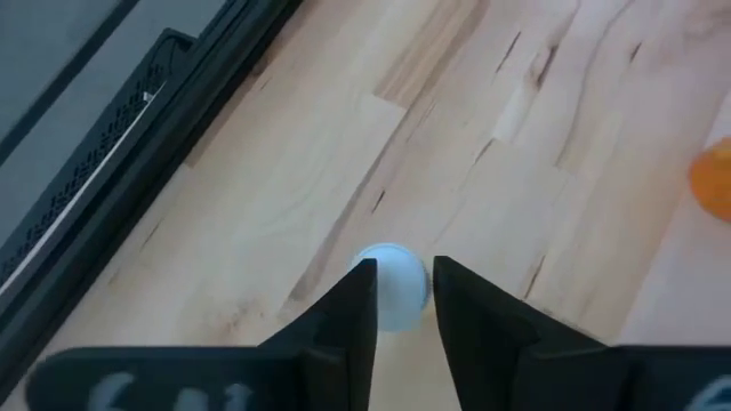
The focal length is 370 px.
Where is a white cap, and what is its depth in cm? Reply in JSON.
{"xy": [393, 289], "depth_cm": 10.8}
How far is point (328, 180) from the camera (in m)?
0.192
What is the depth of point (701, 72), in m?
0.181
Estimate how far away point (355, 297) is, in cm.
7.8
